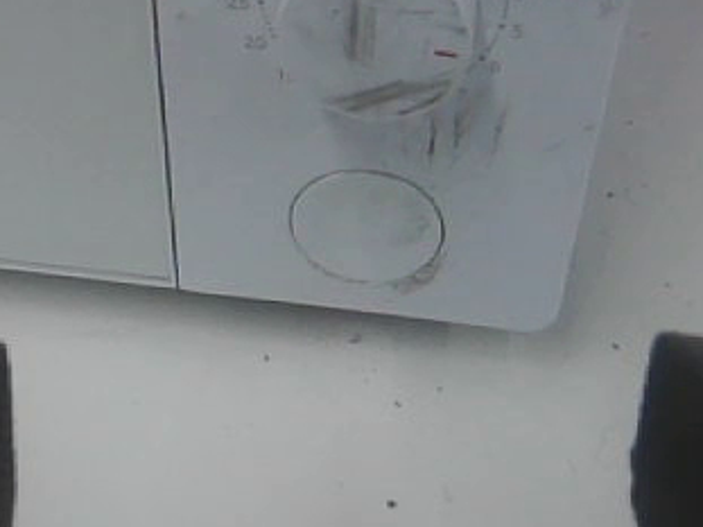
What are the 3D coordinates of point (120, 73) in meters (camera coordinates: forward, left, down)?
(0.238, 0.049, -0.041)

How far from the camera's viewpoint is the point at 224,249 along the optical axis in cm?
27.2

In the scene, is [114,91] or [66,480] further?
[66,480]

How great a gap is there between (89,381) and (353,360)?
0.218ft

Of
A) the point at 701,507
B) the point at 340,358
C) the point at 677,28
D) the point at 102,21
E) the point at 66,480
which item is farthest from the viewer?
the point at 677,28

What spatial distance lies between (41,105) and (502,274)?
0.112 metres

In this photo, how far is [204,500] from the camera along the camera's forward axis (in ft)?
0.867

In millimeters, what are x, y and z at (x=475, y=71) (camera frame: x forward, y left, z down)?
(226, -25, -39)

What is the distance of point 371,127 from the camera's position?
0.239m

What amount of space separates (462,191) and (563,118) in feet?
0.096

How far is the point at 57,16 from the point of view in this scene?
23.0 centimetres

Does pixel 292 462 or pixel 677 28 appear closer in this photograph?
pixel 292 462

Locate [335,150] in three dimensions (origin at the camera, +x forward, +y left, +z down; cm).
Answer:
(24.5, 0.3, -2.5)

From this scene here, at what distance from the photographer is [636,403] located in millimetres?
289

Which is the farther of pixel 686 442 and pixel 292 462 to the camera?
pixel 292 462

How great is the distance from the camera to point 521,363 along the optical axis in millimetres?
297

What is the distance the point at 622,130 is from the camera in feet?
1.205

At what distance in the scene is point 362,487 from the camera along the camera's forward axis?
0.881 ft

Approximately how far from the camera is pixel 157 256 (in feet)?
0.909

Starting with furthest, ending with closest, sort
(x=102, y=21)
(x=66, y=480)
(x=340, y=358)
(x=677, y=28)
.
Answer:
1. (x=677, y=28)
2. (x=340, y=358)
3. (x=66, y=480)
4. (x=102, y=21)

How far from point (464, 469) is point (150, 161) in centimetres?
10.2

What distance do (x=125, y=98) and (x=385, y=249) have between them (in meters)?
0.069
